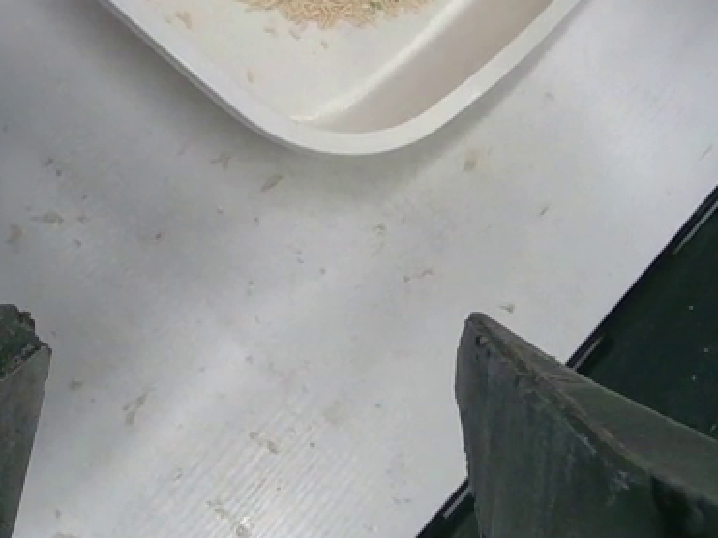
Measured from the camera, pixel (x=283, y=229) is 0.373 metres away.
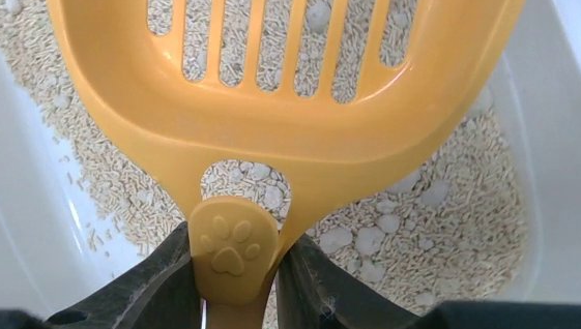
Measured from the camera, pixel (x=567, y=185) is 0.200 metres away.
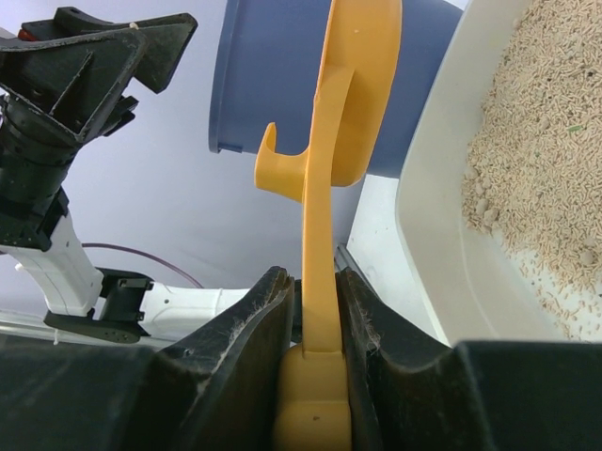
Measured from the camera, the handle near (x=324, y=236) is 0.123 metres away.
